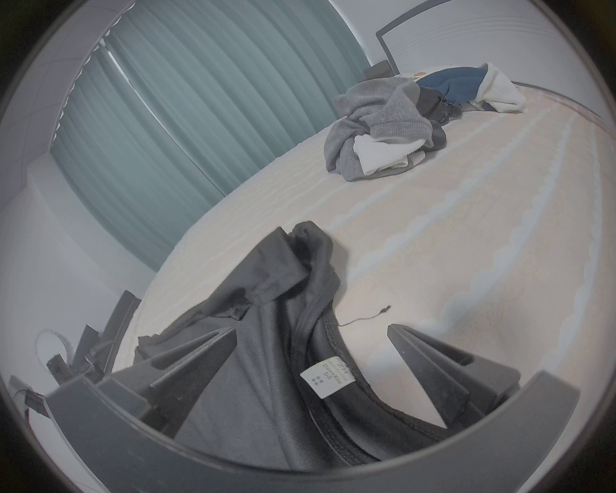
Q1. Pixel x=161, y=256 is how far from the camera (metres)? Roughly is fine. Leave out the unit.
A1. 1.71

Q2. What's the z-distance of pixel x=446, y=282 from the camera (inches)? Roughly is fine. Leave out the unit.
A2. 4

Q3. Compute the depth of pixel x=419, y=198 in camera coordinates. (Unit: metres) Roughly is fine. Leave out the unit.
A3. 0.16

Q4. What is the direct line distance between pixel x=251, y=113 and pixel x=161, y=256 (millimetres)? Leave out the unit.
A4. 1971

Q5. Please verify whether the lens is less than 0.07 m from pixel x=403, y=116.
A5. No

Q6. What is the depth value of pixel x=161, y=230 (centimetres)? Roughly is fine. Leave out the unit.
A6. 150

